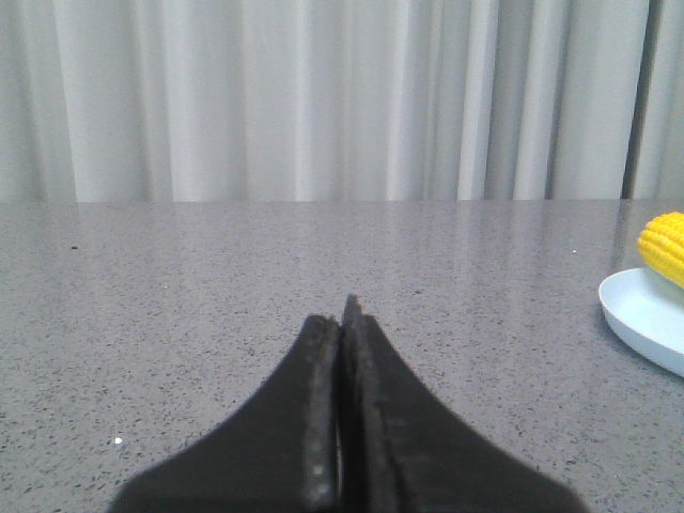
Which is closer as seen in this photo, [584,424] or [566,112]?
[584,424]

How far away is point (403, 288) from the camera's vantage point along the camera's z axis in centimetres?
44.6

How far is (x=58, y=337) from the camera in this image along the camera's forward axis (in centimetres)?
36.1

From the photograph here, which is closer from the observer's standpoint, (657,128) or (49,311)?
(49,311)

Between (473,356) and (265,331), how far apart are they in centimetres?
14.2

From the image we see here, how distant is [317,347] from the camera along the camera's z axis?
102 mm

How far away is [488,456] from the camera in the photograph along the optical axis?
6.6 centimetres

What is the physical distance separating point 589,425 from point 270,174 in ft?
1.884

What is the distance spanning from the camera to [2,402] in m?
0.290

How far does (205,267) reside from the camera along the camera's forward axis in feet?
1.615

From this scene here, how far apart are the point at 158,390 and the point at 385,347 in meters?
0.237

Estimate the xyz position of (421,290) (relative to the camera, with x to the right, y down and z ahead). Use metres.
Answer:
(0.066, 0.048, 0.441)

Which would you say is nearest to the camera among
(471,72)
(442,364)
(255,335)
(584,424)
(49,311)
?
(584,424)

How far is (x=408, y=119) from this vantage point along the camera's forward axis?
731 millimetres

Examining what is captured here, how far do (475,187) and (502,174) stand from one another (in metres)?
0.054

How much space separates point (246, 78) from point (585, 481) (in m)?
0.639

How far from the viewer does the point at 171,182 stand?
0.757 m

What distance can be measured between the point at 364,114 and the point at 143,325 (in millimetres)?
467

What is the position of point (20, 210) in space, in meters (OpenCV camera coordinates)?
(-0.431, -0.031, 0.708)

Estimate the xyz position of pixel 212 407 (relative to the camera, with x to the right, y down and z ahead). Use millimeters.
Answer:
(-71, 95, 285)

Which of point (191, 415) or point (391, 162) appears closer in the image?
point (191, 415)

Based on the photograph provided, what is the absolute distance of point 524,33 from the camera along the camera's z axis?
0.724 metres

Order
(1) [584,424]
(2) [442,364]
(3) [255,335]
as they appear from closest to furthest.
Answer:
(1) [584,424] → (2) [442,364] → (3) [255,335]
